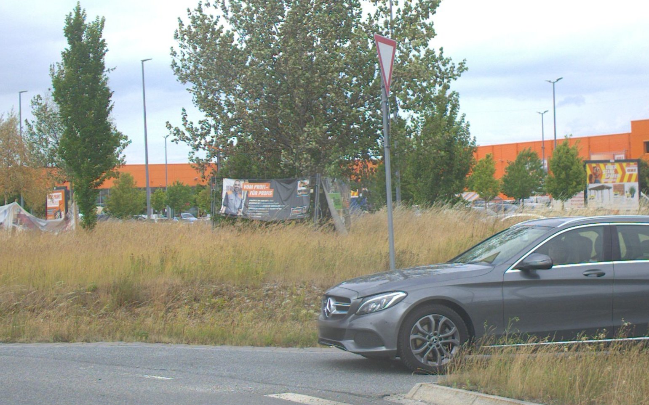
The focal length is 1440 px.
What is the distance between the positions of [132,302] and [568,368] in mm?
11119

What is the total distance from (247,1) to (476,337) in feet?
72.2

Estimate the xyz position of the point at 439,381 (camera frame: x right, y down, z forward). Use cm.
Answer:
(102, 158, 1281)

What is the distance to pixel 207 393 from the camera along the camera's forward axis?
11825 millimetres

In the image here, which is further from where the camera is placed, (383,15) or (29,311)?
(383,15)

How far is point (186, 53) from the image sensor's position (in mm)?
34895

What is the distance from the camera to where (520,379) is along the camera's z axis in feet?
35.5

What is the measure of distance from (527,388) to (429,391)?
833 mm

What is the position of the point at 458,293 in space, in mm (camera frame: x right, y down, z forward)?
(1225, 831, 13217)

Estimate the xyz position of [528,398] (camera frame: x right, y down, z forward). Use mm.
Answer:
(1453, 1388, 10299)

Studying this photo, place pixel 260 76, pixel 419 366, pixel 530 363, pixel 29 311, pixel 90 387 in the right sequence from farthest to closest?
pixel 260 76
pixel 29 311
pixel 419 366
pixel 90 387
pixel 530 363

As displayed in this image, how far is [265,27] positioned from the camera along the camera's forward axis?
3341 centimetres

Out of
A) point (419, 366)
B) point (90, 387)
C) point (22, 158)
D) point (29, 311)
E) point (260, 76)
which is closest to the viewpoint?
point (90, 387)

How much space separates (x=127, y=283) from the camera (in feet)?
70.1

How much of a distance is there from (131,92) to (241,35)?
881 centimetres

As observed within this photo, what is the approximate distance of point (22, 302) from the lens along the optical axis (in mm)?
21310

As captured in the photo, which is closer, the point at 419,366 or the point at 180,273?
the point at 419,366

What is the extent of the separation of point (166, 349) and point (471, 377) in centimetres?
545

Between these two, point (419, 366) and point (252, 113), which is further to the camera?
point (252, 113)

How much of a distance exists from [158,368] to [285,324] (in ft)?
19.5

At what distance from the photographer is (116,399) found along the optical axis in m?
11.4

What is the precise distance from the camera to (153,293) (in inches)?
821

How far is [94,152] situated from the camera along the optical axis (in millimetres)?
39982
